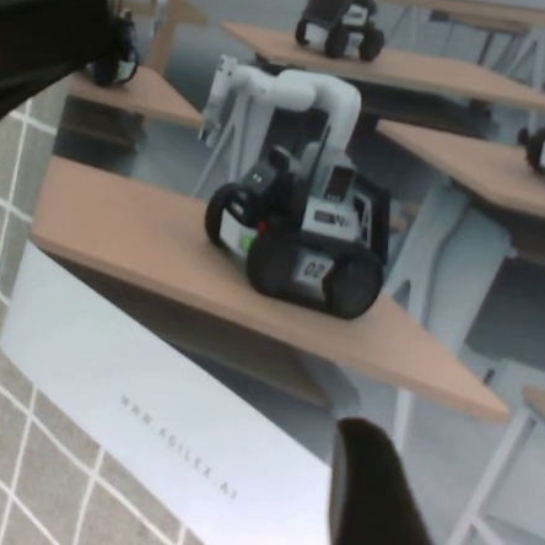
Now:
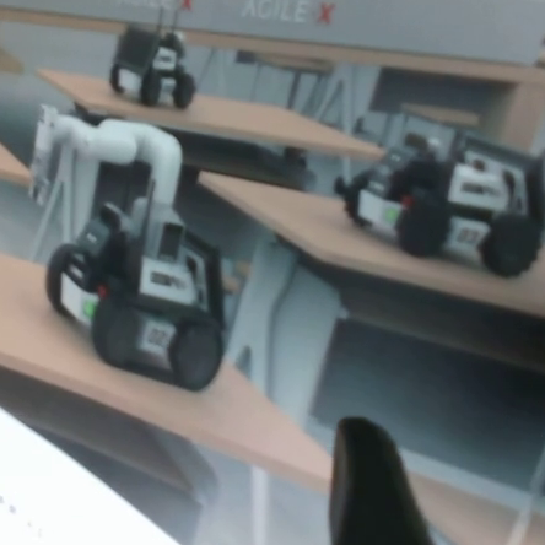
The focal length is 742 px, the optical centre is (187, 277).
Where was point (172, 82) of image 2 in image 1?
[360, 37]
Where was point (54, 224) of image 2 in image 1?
[221, 164]
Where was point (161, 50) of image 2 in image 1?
[352, 8]
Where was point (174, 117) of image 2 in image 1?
[358, 69]
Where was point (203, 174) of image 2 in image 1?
[381, 122]
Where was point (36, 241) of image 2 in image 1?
[200, 179]
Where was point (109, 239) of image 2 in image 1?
[276, 180]
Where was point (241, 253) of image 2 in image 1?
[411, 195]
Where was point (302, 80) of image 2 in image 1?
[495, 39]
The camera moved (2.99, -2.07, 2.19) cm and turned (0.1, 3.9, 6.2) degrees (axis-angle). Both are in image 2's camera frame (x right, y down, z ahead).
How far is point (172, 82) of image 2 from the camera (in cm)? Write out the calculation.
Same point in image 1: (360, 37)
Lens distortion: small
With the camera's turn undone = (360, 37) rotated by (-0.1, -3.9, -6.2) degrees = (281, 27)
Disparity in x = 281 − 172 = 109 px
Pixels from centre = 281 − 187 = 94 px
Depth = (focal length × move right − pixels from centre × move ahead) / disparity = (742 × 2.99 − 94 × 2.19) / 109 = (2218.58 − 205.86) / 109 = 2012.72 / 109 = 18.5 cm
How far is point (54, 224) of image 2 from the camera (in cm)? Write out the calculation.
Same point in image 1: (221, 164)
Lens distortion: small
With the camera's turn undone = (221, 164) rotated by (-0.1, -3.9, -6.2) degrees = (158, 165)
Disparity in x = 158 − 54 = 104 px
Pixels from centre = 158 − 187 = -29 px
Depth = (focal length × move right − pixels from centre × move ahead) / disparity = (742 × 2.99 − (-29) × 2.19) / 104 = (2218.58 − (-63.51)) / 104 = 2282.09 / 104 = 21.9 cm
